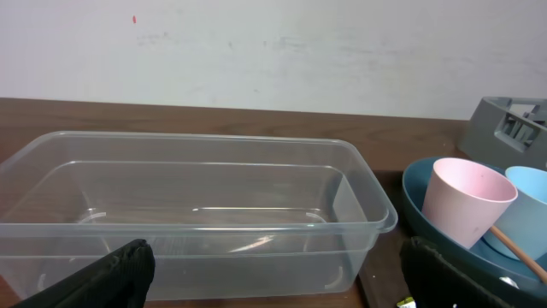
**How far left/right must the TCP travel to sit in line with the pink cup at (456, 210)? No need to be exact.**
7 inches right

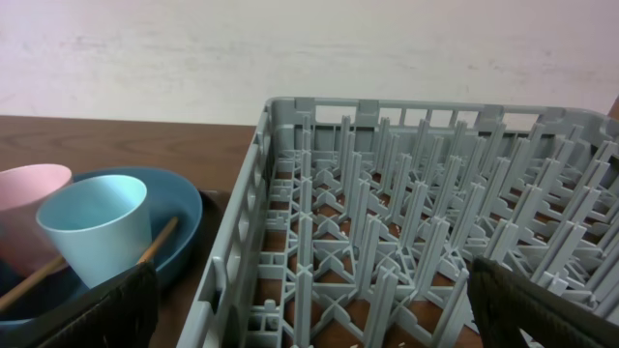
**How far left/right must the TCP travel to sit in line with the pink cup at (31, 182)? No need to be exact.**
10 inches left

